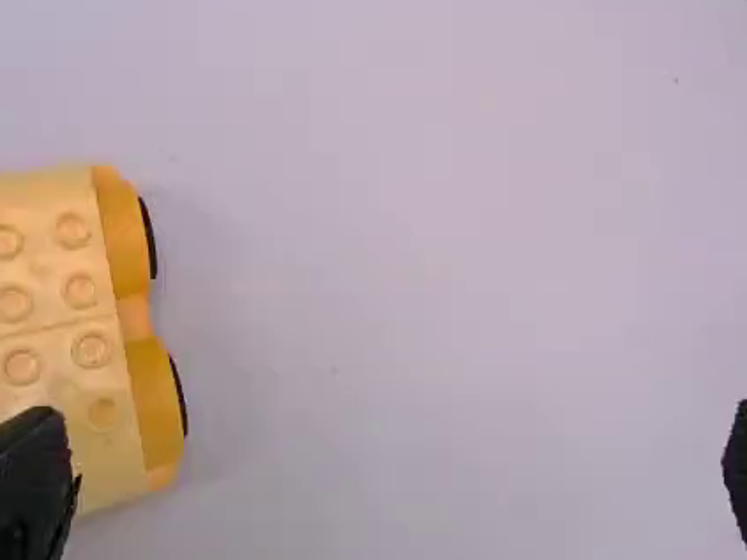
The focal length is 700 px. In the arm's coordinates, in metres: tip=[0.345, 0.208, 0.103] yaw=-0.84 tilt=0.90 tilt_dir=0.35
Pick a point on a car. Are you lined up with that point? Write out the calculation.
Car: pixel (29, 264)
Going straight down, the gripper lands at: (212, 448)
Offset right in the image ≈ -0.058 m
Offset up in the image ≈ 0.044 m
Image right, in the arm's axes = (cos(yaw), sin(yaw)) = (cos(-0.84), sin(-0.84)) = (0.667, -0.745)
Image up, in the arm's axes = (-sin(yaw), cos(yaw)) = (0.745, 0.667)
Move = offset right × image right + offset up × image up = -0.058 × (0.667, -0.745) + 0.044 × (0.745, 0.667) = (-0.006, 0.073) m
Goal = tip + move = (0.345, 0.208) + (-0.006, 0.073) = (0.339, 0.281) m
Distance to move = √((-0.006)² + 0.073²) = 0.073 m
Lined up (within 0.02 m)? 0.073 ≥ 0.02, so no
